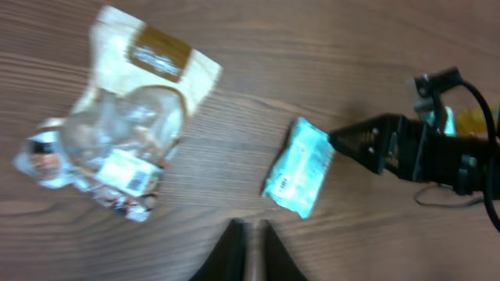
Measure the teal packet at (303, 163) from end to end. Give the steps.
Physical size ≈ 12.3 cm
Edge pixels: (282, 207), (320, 130)
Size in pixels = √((320 - 282)² + (207 - 130)²) = 86 px
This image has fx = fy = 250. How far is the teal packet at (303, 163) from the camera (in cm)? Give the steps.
Distance = focal length · physical size / size in pixels = 250 · 12.3 / 86 = 35.8 cm
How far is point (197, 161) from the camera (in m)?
0.34
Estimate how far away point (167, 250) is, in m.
0.31
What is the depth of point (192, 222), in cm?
32.5
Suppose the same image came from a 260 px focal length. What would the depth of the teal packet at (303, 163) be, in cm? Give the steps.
Distance = focal length · physical size / size in pixels = 260 · 12.3 / 86 = 37.2 cm
